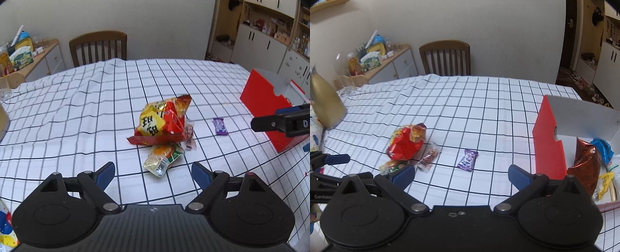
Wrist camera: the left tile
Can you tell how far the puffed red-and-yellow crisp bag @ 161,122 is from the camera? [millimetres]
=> 200 mm, roughly.
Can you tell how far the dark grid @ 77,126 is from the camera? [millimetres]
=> 264 mm, roughly.
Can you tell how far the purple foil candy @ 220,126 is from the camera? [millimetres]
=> 282 mm, roughly.
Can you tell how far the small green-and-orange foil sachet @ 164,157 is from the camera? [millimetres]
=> 194 mm, roughly.
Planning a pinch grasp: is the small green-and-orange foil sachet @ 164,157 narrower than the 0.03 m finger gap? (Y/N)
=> N
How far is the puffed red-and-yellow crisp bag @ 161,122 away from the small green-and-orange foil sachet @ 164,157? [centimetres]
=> Roughly 4.9 cm.
